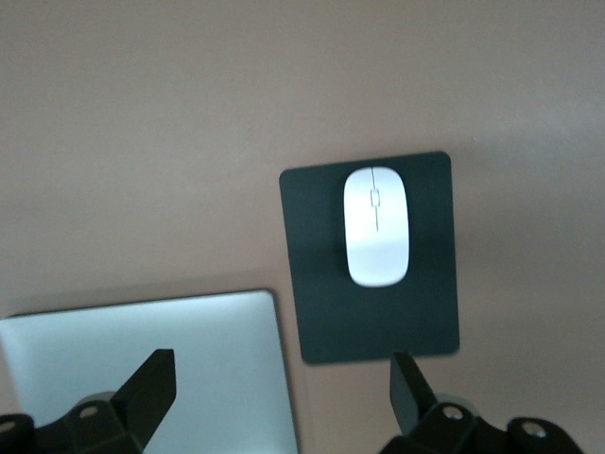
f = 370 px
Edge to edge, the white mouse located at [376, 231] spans 57 mm.
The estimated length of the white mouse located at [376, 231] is 113 mm.
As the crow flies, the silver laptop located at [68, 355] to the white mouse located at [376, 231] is 355 mm.
